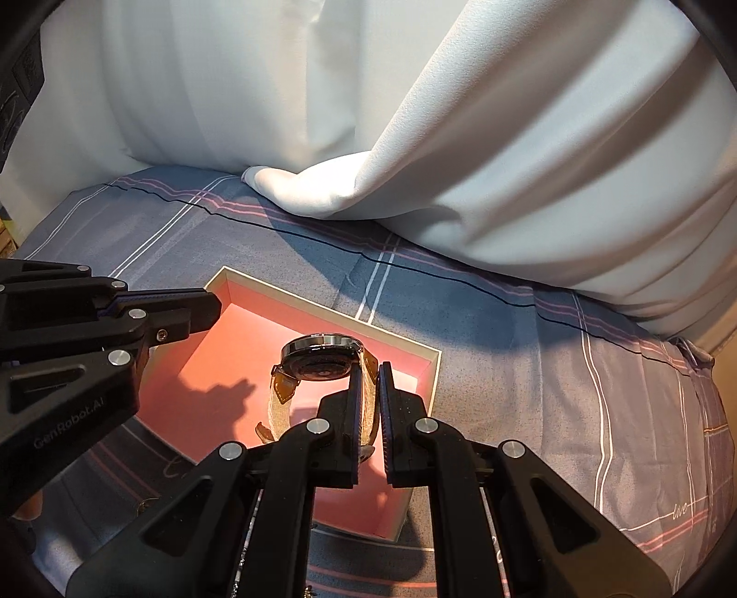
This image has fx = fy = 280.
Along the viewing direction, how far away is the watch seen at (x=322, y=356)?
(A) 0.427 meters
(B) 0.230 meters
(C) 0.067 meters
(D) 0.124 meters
(D) 0.124 meters
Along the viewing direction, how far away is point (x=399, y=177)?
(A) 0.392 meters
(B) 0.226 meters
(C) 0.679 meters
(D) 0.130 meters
(B) 0.226 meters
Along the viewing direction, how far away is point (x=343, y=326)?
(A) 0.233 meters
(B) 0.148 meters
(A) 0.233 meters
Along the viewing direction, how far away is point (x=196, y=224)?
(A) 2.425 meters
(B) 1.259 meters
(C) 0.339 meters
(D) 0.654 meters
(C) 0.339 meters
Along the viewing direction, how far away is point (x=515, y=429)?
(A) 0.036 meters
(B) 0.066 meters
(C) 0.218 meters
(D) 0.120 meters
(C) 0.218 meters
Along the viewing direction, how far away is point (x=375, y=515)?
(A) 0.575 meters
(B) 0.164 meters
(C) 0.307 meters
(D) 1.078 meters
(B) 0.164 meters
